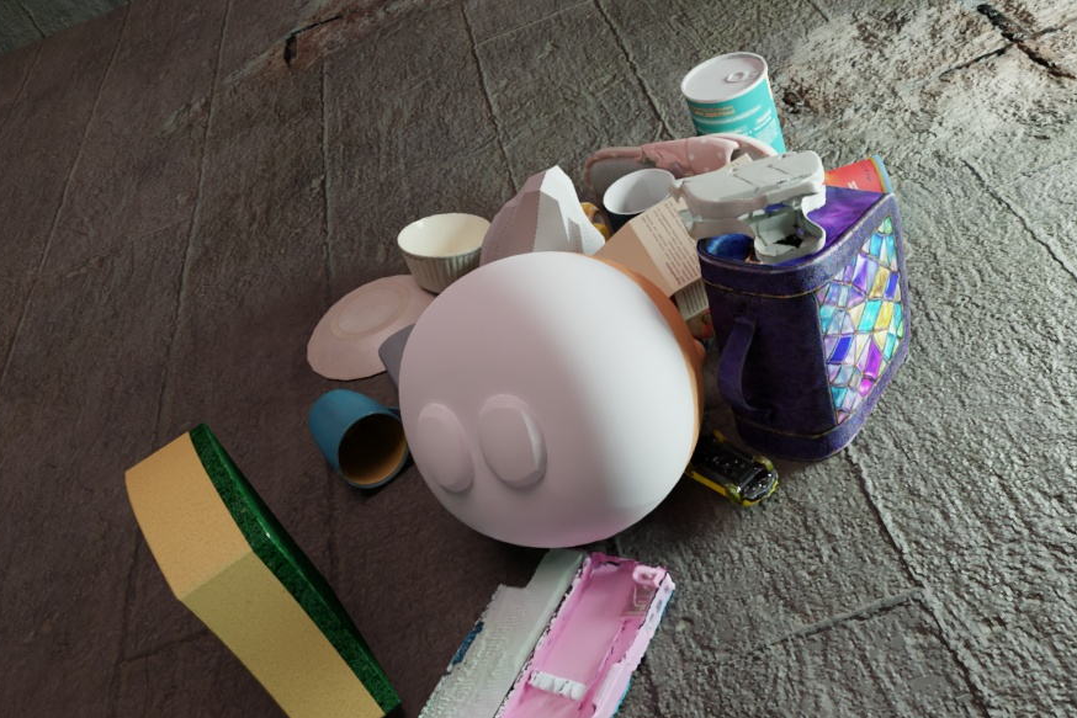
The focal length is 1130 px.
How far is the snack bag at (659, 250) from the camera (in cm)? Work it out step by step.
Edge pixels: (610, 237), (708, 308)
Real size across the line of sight ≈ 12.2 cm
Apparent size = √((708 − 610)² + (308 − 237)²) = 121 px
Depth = focal length × real size / apparent size = 1130 × 12.2 / 121 = 113.9 cm
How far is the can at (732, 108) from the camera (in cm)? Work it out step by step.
Edge pixels: (683, 96), (773, 97)
Real size across the line of sight ≈ 10.6 cm
Apparent size = √((773 − 683)² + (97 − 96)²) = 90 px
Depth = focal length × real size / apparent size = 1130 × 10.6 / 90 = 133.1 cm
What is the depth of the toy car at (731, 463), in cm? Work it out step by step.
Edge pixels: (695, 449), (773, 492)
Real size across the line of sight ≈ 8.1 cm
Apparent size = √((773 − 695)² + (492 − 449)²) = 89 px
Depth = focal length × real size / apparent size = 1130 × 8.1 / 89 = 102.8 cm
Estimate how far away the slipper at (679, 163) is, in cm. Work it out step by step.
Edge pixels: (582, 172), (772, 147)
Real size across the line of sight ≈ 22.4 cm
Apparent size = √((772 − 582)² + (172 − 147)²) = 192 px
Depth = focal length × real size / apparent size = 1130 × 22.4 / 192 = 131.8 cm
